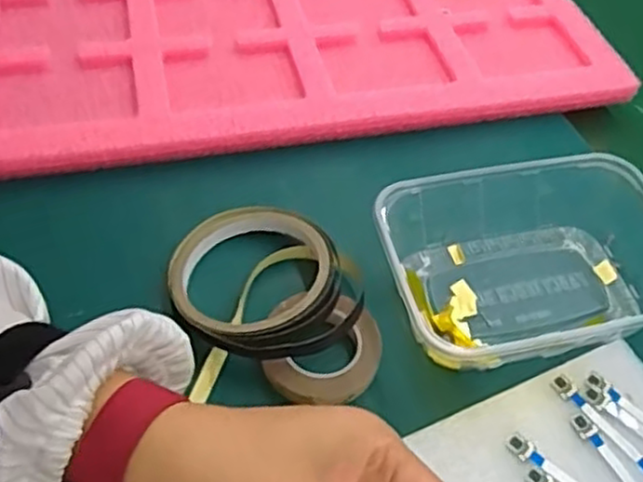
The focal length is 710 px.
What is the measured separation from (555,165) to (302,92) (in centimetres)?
18.0

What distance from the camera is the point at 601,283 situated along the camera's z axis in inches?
16.78

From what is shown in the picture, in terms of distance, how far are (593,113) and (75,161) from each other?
1.265ft

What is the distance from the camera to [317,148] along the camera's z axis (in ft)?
1.601

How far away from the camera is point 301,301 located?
378 millimetres

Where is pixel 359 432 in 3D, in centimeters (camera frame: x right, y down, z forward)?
(1.5, 7.1, 27.7)

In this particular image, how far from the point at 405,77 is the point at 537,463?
28.1 centimetres

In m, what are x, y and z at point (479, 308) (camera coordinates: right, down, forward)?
(0.091, 0.037, 0.411)

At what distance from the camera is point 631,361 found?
1.260 feet

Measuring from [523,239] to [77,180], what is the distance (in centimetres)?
28.7

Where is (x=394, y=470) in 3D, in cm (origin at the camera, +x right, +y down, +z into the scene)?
(2.8, 8.4, 27.5)

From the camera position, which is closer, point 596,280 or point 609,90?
point 596,280

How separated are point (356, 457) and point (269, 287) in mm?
162

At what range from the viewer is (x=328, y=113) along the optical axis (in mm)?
472

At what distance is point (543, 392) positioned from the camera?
37.1 cm

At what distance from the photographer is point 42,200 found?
1.489ft

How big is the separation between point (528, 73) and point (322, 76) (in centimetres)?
15.6

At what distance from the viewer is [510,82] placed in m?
0.510

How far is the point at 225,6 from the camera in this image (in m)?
0.558
